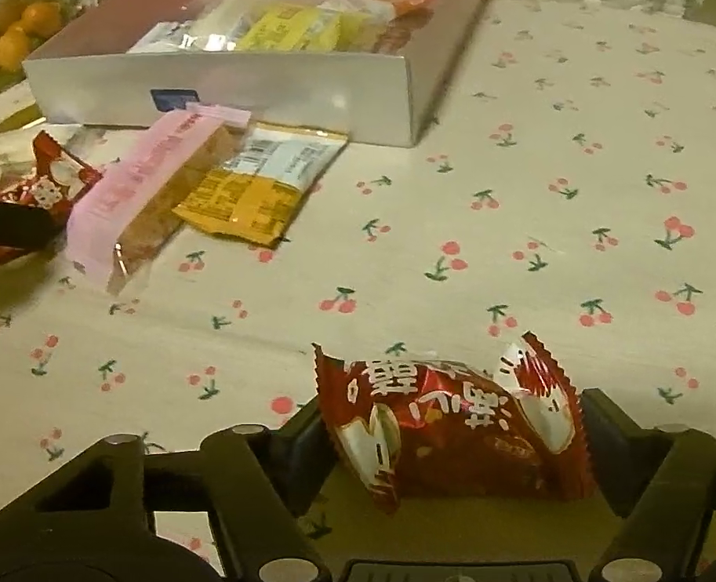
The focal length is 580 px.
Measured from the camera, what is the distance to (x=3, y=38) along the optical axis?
0.416m

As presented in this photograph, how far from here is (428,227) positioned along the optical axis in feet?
0.713

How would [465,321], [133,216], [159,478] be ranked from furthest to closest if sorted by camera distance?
[133,216] → [465,321] → [159,478]

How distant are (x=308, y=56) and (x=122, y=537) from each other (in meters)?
0.214

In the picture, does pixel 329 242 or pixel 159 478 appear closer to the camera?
pixel 159 478

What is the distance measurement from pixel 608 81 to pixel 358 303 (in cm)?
18.4

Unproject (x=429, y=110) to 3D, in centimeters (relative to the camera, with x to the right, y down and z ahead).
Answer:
(3.3, -8.7, 27.2)

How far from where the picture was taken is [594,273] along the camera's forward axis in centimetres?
18.9

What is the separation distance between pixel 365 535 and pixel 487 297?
8.8 cm

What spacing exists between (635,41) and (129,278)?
29.7cm

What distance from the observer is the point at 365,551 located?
14.3 centimetres

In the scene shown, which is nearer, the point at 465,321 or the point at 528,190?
the point at 465,321

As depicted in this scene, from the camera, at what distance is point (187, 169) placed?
0.239 meters

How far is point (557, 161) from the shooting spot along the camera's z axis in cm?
23.2

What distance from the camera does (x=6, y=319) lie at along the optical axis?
22.6cm

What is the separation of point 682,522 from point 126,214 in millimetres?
216

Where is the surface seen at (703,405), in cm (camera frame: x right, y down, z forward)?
(10.0, 3.5, 14.8)

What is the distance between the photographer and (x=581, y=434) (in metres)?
0.115

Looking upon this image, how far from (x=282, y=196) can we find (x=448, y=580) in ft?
0.627

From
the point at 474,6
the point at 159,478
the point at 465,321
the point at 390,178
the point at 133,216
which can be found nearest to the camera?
the point at 159,478

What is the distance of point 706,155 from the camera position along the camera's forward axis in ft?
0.719

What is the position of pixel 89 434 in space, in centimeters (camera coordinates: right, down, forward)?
(-9.3, 4.8, 18.1)
